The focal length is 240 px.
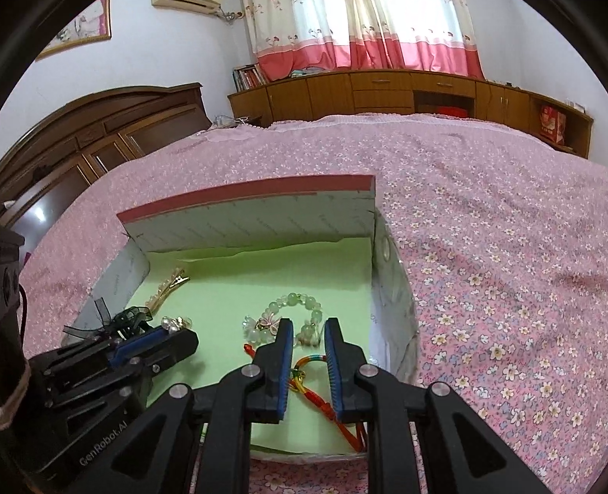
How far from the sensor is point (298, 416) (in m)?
0.113

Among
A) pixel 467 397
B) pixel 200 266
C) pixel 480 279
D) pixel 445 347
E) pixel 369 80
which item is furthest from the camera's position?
pixel 369 80

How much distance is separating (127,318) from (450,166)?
41.4 cm

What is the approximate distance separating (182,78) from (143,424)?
6.695 feet

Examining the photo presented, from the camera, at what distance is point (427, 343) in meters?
0.128

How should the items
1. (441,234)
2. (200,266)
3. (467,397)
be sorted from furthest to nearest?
(200,266) → (441,234) → (467,397)

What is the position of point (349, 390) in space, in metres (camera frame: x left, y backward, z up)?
(-0.015, -0.068, -0.047)

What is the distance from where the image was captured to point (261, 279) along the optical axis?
8.01 inches

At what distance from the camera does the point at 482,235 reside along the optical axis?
18.9 cm

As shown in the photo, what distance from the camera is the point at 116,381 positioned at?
0.073 m

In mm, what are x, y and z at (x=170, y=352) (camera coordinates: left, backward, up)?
(80, -115, -61)

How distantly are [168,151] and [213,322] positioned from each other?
90.9cm

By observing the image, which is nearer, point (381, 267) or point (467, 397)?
point (467, 397)

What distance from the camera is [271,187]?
0.565ft

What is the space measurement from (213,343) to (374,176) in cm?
16.7

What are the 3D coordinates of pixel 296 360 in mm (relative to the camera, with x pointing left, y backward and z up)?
(5, -143, -73)

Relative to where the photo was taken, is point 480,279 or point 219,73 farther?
point 219,73

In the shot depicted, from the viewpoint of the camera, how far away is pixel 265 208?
0.186 m

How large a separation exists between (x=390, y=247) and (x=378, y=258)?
1.34 inches

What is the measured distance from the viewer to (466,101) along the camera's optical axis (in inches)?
56.31

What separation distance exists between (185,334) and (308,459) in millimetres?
104

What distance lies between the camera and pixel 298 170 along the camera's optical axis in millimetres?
373
